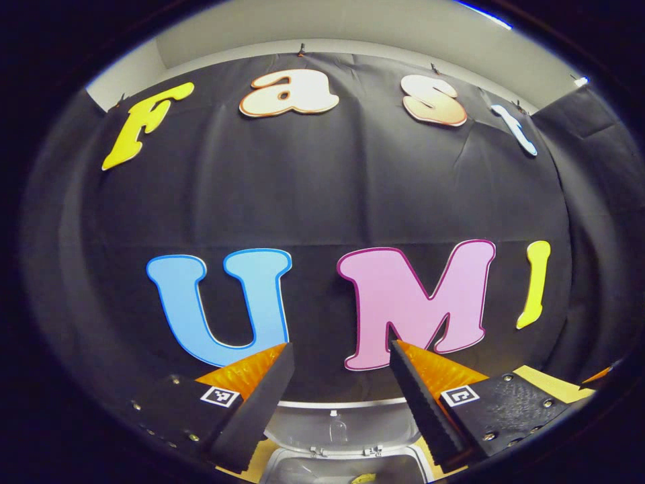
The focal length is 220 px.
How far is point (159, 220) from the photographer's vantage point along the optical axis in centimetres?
37.5

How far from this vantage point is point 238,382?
7.9cm

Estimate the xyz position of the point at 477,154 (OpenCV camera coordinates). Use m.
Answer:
(0.392, -0.264, 0.405)

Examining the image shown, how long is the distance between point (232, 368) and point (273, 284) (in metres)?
0.290

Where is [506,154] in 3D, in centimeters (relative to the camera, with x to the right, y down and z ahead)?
(52.5, -30.0, 39.9)

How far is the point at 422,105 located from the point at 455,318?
0.612 metres

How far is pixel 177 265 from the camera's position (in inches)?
14.35

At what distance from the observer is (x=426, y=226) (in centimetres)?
39.8

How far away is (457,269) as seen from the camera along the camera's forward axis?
0.388 meters

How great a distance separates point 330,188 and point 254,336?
1.183ft

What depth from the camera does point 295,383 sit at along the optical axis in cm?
38.5

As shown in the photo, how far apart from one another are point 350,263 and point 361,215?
104mm

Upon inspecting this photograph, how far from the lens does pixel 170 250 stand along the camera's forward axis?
0.370 metres

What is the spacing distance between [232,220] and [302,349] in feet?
1.044

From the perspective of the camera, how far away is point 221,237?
1.252 feet

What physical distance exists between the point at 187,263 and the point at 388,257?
39.5 centimetres

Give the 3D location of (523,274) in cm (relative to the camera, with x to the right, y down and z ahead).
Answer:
(53.5, 9.6, 38.3)

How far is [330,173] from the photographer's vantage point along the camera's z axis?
403mm
